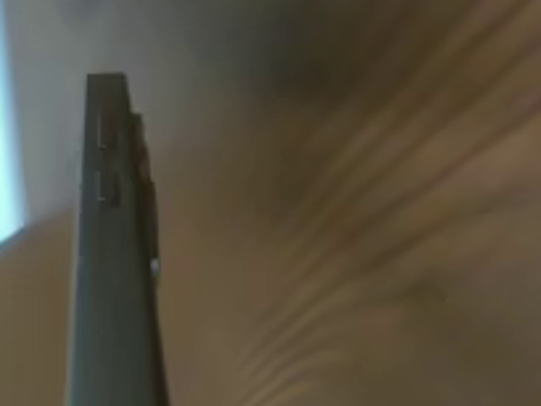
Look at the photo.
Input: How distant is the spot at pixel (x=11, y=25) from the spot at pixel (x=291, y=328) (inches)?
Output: Approximately 11.6 in.
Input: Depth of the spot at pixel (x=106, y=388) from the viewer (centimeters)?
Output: The spot at pixel (x=106, y=388) sits about 8.8 cm away.
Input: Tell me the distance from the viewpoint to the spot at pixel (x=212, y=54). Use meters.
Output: It's roughly 0.397 m from the lens.
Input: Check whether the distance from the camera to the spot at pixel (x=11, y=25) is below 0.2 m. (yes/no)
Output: no
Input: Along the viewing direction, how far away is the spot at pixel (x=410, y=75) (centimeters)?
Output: That's 30.2 cm.
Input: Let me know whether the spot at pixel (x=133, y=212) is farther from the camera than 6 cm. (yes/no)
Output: yes
